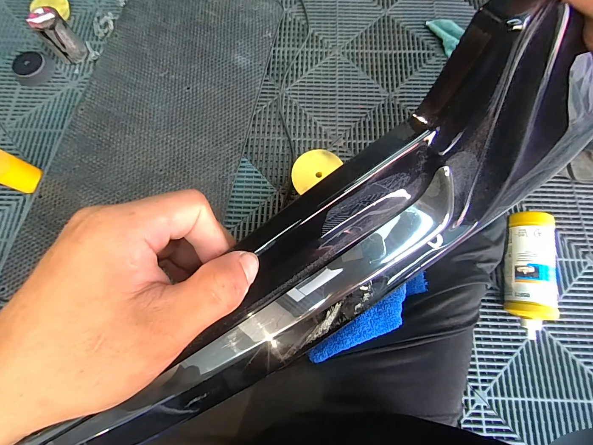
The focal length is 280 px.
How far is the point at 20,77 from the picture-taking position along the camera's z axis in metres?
0.75

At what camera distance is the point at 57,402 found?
10.8cm

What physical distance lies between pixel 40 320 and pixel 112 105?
783 millimetres

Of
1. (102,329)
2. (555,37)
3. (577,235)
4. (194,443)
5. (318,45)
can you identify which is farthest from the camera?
(318,45)

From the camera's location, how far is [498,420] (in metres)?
0.55

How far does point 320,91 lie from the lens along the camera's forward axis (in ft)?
2.46

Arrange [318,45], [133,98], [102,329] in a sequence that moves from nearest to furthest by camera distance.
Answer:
[102,329] < [133,98] < [318,45]

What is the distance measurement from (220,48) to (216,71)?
7.0 cm

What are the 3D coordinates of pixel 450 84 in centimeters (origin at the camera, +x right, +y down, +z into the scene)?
(7.5, -6.7, 13.8)

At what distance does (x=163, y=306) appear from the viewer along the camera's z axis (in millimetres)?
118

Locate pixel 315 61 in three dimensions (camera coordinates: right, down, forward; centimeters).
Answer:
(5.1, -43.9, 77.4)

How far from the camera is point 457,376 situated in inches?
18.12

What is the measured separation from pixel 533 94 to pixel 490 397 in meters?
0.62

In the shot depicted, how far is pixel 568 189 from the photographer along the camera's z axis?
661mm

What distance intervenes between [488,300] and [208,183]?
673 mm

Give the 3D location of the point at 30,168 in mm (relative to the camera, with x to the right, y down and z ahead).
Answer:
(-605, -123, 647)

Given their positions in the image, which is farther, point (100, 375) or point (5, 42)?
point (5, 42)

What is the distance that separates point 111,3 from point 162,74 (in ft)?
1.02

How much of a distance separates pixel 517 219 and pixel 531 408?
368 millimetres

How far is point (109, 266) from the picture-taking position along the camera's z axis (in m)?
0.11

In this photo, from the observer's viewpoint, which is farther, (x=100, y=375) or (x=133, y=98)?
(x=133, y=98)

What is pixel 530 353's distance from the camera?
1.882 ft
